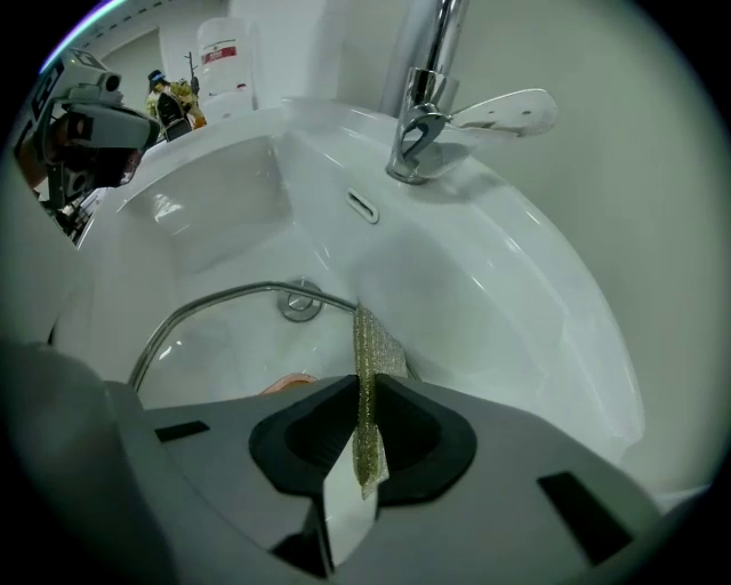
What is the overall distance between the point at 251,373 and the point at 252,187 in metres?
0.317

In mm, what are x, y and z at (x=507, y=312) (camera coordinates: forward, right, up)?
(114, 111, -16)

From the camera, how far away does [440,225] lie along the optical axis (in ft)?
0.473

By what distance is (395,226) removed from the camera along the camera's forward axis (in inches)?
6.10

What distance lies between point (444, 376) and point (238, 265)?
1.111 ft

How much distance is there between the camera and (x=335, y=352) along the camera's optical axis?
0.699 ft

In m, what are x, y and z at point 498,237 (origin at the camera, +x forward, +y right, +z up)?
(0.145, 0.132, 0.055)

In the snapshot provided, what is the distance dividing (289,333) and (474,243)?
24.0 centimetres

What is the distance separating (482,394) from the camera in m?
0.142

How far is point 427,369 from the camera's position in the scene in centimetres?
18.9

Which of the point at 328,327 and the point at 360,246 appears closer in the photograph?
the point at 360,246

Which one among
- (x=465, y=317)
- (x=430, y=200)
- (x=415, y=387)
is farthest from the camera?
(x=430, y=200)

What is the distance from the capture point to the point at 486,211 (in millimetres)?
150

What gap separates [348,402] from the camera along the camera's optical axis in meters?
0.092

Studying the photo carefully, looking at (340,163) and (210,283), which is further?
(210,283)

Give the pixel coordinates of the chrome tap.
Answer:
(430, 115)

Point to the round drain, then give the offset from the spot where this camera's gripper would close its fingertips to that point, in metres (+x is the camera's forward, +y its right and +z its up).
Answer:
(300, 303), offset (0.131, -0.088, 0.037)

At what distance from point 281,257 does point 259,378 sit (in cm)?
18.5

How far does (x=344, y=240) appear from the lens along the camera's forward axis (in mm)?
214
